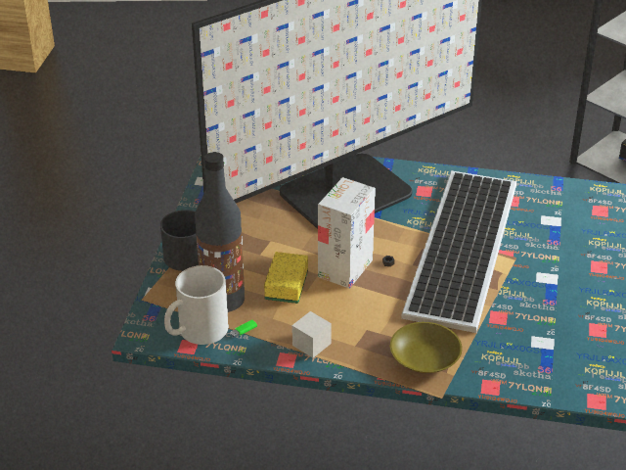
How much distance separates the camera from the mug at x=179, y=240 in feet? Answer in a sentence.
In camera coordinates, the mug at x=179, y=240 has a depth of 7.2 feet.
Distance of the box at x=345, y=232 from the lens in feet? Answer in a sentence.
From where the picture was taken, the box at x=345, y=232 is about 6.9 feet away.
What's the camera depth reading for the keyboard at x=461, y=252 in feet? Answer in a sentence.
Seen from the camera, the keyboard at x=461, y=252 lies at a depth of 7.4 feet.
